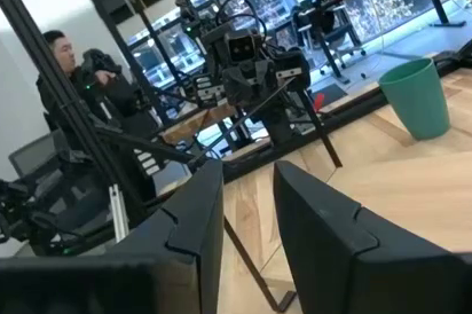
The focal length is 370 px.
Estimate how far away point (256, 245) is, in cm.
50.4
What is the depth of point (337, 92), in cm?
234.1
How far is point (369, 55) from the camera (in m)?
4.538
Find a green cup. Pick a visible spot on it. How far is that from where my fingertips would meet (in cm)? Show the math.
Where the fingertips would meet: pixel (258, 175), depth ≈ 10.9 cm
Green cup: pixel (410, 84), depth ≈ 50.5 cm
Forward = object depth − fingertip depth = 50.5 − 10.9 = 39.6 cm
Right of the fingertips ≈ 24.6 cm
Down from the fingertips ≈ -5.6 cm
Distance = √(forward² + right² + down²) = √(39.6² + 24.6² + (-5.6)²) = 47.0 cm
